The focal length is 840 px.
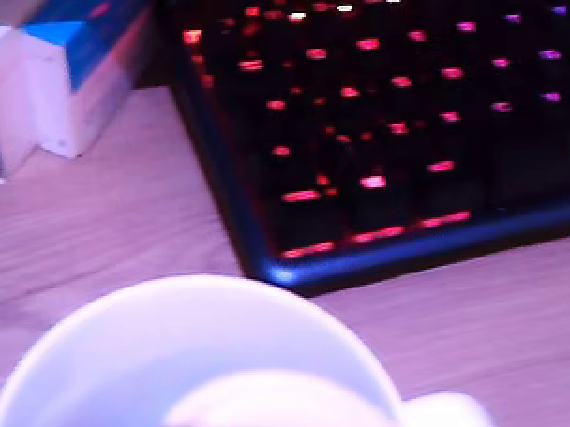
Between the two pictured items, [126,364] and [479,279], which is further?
[479,279]

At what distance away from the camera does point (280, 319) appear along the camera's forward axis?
0.181m

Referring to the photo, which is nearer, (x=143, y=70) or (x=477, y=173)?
(x=477, y=173)

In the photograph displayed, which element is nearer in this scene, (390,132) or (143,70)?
(390,132)

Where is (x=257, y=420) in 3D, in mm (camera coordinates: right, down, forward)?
(-3, 26, 104)

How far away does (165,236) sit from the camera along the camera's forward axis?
0.290 metres

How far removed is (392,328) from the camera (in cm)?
27.4

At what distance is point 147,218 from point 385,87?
3.64 inches

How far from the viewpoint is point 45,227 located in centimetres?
28.8

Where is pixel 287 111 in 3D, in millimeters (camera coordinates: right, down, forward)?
(1, -33, 282)

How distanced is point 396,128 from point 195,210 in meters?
0.075

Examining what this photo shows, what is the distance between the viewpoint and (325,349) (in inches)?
6.97

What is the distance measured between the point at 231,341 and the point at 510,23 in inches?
7.31

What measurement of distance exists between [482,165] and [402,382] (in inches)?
2.91

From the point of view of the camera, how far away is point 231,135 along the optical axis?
27.9cm

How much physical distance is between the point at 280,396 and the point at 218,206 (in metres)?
0.197

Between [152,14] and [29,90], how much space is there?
6.4cm

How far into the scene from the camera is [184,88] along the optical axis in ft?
1.002

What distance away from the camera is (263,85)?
0.946ft

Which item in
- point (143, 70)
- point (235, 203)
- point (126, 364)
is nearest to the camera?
point (126, 364)

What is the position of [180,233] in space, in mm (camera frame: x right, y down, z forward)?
(-36, 7, 292)

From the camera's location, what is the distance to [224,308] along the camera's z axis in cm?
18.2

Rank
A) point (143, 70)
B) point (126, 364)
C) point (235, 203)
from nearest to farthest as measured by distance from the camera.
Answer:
point (126, 364)
point (235, 203)
point (143, 70)
